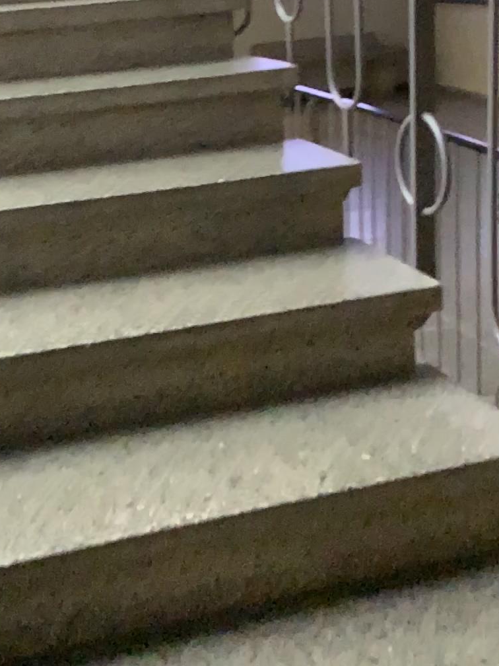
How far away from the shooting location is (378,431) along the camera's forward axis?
1.63 metres

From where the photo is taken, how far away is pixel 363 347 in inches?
69.4

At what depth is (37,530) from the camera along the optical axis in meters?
1.38

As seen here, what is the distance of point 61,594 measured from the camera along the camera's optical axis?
4.52ft

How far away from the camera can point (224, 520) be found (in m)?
1.42

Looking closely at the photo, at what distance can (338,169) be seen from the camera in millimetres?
2006

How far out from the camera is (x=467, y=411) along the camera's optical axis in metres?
1.69

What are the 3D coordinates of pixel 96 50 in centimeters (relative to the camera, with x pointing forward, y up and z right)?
(233, 65, -35)

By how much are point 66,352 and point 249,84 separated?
86 cm

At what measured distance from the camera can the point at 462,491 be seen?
60.7 inches

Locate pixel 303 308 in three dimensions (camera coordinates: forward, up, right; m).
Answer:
(1.70, 0.04, 0.09)

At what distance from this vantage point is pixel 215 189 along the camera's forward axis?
192 cm

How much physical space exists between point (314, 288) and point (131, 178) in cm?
42

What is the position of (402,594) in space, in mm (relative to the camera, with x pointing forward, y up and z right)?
(1523, -363, 212)
